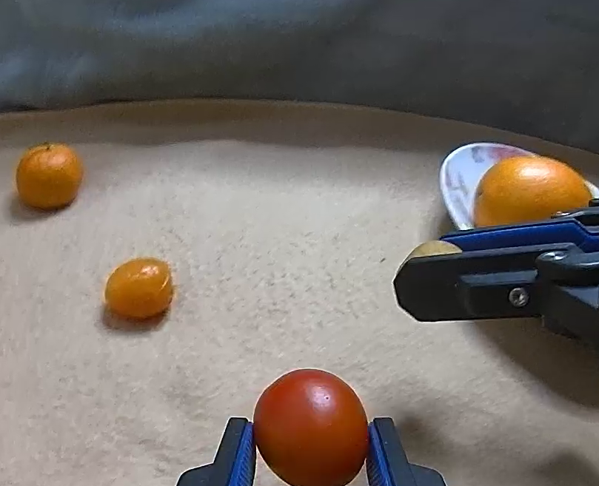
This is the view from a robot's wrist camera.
the depth at the tomato at (x=311, y=431)?
0.101 m.
the depth at the spot at pixel (x=355, y=407)?
0.109 m.
the depth at the spot at pixel (x=132, y=445)?
0.135 m.
the depth at the spot at pixel (x=241, y=108)?
0.293 m.
the depth at the spot at pixel (x=392, y=224)?
0.248 m.
the depth at the spot at pixel (x=152, y=129)?
0.279 m.
At what distance from the camera does the spot at pixel (x=583, y=80) appear?
0.332 m.
please estimate depth for the spot at pixel (x=2, y=126)
0.248 m.
